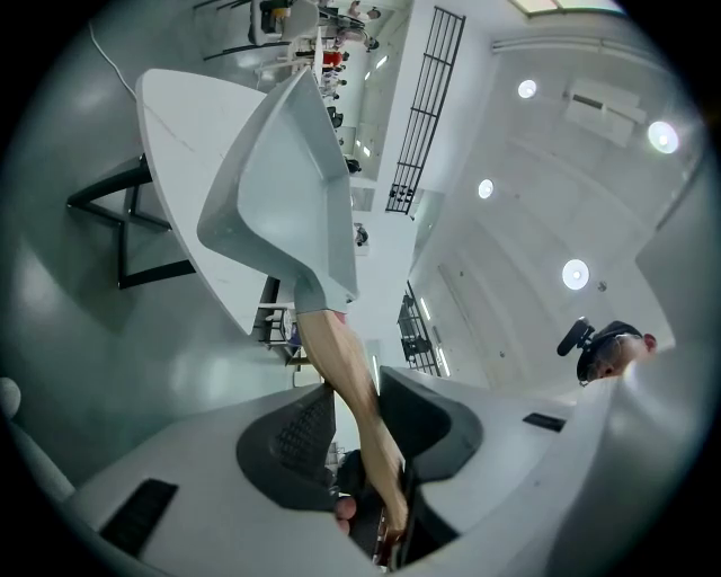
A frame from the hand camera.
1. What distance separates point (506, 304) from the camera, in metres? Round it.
3.79 m
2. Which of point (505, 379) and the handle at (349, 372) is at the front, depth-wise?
The handle at (349, 372)
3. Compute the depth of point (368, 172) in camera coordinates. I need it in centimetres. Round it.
458 cm
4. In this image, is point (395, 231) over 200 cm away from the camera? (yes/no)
Yes
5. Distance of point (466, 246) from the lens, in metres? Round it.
5.03 m
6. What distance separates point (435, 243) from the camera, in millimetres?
6144 mm
